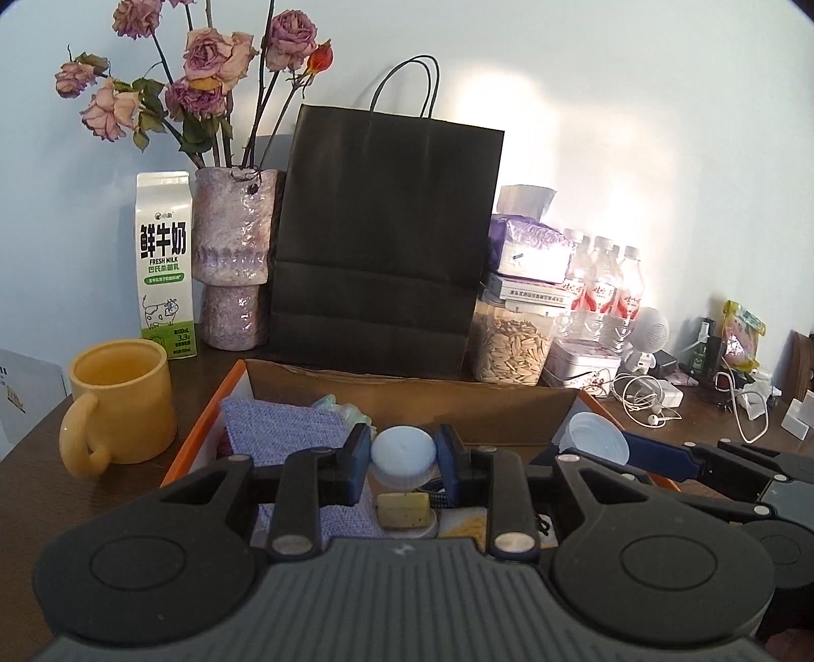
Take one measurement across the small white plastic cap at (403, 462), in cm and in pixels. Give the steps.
Actual size ≈ 2.3 cm
Edges: (403, 425), (403, 491)
Apparent size = 491 - 425 = 66 px
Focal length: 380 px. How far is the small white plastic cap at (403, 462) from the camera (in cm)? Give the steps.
Depth = focal length * actual size / apparent size = 380 * 2.3 / 66 = 13.2 cm
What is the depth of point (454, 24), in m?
0.432
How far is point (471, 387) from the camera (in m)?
0.342
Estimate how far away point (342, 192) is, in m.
0.430
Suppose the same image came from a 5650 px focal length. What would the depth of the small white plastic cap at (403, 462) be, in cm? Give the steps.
Depth = focal length * actual size / apparent size = 5650 * 2.3 / 66 = 196.9 cm
